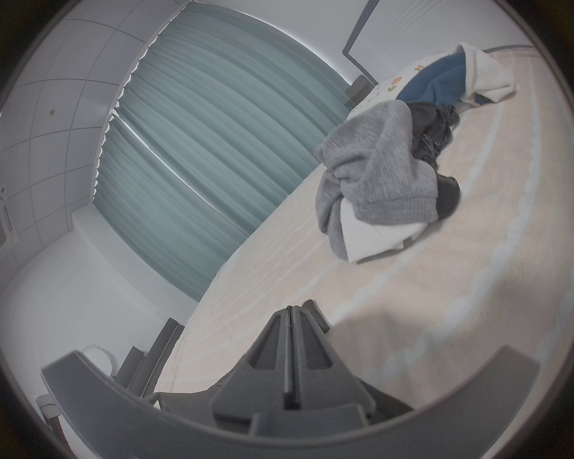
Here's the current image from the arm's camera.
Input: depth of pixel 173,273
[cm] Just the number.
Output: 187.6
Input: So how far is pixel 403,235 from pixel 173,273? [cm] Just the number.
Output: 253.8
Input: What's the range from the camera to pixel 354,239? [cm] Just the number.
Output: 17.6
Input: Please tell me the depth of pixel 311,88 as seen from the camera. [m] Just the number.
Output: 1.019
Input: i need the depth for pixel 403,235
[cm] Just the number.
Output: 12.6
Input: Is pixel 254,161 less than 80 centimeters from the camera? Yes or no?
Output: no
